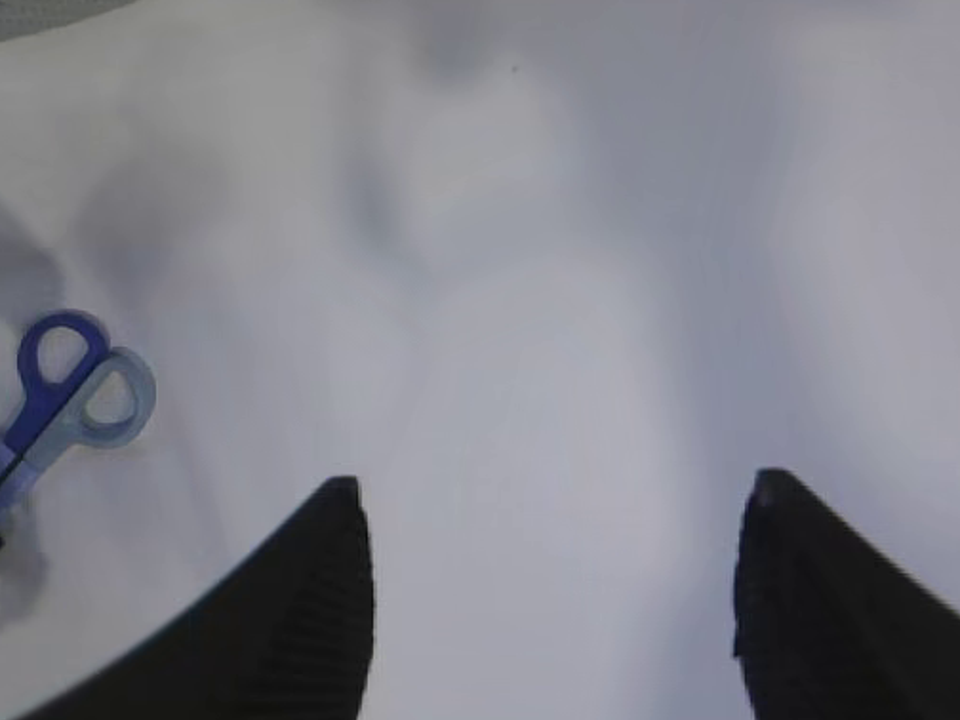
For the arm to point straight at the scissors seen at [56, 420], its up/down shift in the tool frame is 10 cm down.
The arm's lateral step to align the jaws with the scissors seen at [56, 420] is 17 cm left.
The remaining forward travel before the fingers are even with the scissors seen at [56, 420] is 19 cm.
